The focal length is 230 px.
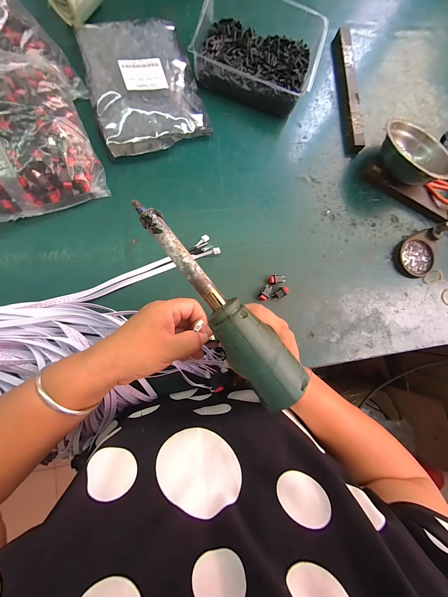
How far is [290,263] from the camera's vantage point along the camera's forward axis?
1.203ft

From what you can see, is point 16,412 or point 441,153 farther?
point 441,153

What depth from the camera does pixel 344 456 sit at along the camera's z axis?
265 mm

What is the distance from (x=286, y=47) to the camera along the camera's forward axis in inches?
14.39

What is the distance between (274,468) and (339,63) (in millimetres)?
609

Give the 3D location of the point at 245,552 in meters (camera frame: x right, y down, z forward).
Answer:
(0.014, 0.160, 0.147)

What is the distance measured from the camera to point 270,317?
0.200m

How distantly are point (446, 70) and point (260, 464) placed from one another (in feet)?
2.441

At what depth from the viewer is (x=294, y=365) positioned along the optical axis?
0.174 m

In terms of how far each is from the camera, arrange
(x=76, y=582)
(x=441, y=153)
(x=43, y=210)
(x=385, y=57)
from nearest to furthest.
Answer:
(x=76, y=582), (x=43, y=210), (x=441, y=153), (x=385, y=57)

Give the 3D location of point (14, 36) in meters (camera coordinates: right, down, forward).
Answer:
(-0.275, -0.344, 0.306)

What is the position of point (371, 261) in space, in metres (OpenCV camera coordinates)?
(0.246, -0.062, 0.388)

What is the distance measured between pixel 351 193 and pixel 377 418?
2.797 feet

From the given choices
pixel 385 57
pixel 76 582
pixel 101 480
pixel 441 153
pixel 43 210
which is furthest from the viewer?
pixel 385 57

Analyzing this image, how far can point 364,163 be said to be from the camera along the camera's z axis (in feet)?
1.290

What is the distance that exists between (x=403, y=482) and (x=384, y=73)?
0.636m

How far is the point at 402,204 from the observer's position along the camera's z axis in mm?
407

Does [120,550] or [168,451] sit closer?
[120,550]

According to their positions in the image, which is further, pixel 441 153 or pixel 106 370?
pixel 441 153

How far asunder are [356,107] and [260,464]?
53.6 cm

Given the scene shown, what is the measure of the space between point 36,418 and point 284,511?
209mm

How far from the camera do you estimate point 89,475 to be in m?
0.178

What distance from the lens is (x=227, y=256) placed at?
35.5 cm
